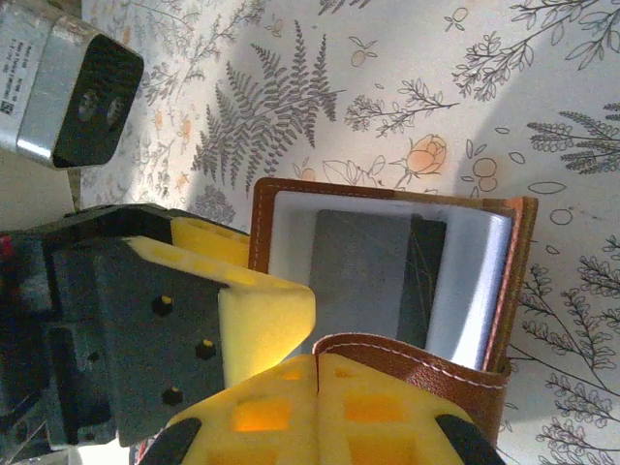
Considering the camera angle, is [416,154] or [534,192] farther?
[416,154]

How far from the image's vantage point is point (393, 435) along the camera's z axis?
0.06 metres

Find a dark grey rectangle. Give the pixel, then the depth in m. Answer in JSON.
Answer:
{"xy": [373, 281], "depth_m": 0.143}

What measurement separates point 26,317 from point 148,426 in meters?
0.05

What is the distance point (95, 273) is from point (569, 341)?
0.496 feet

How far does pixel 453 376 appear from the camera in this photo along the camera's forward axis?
0.10 metres

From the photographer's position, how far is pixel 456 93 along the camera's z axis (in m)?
0.15

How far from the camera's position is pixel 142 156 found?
38.2cm

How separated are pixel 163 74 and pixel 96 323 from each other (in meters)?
0.30

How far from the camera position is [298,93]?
0.22m

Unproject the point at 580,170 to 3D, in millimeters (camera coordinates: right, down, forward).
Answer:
(89, -20, 125)

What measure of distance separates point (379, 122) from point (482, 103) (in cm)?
4.9

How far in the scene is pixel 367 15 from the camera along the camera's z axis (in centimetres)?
18.5

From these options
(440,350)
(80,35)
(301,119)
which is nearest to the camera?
(80,35)

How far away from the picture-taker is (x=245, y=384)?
76 millimetres

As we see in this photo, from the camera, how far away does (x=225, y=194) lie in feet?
0.90

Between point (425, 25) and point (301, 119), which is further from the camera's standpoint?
point (301, 119)

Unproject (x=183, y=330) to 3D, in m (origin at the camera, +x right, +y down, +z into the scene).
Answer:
(-0.036, 0.028, 0.105)
